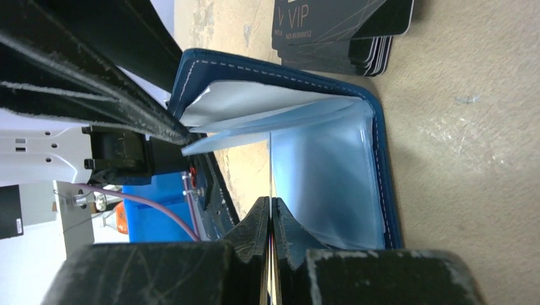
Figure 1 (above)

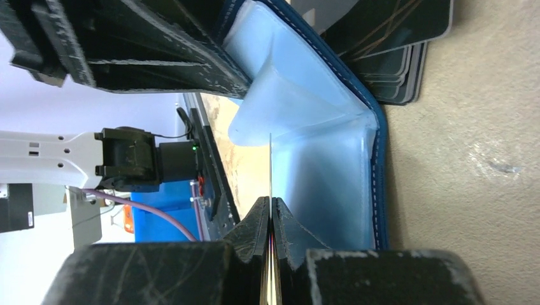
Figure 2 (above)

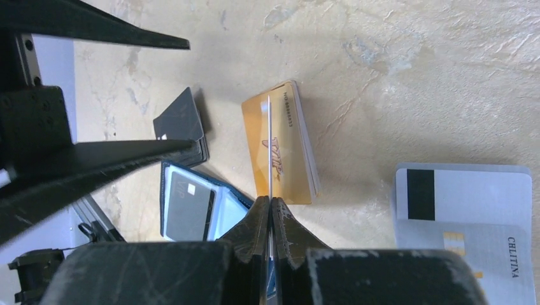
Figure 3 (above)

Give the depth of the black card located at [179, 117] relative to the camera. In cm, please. roughly 29.1 cm
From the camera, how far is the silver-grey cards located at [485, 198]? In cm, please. roughly 12.2 cm
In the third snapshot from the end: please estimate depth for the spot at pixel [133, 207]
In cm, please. roughly 51.1 cm
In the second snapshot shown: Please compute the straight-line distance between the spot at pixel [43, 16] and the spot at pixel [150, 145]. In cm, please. roughly 31.5 cm
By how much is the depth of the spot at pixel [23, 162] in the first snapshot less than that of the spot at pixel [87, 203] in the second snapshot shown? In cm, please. 88.1 cm
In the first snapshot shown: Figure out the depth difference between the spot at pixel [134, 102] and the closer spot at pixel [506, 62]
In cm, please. roughly 3.4 cm
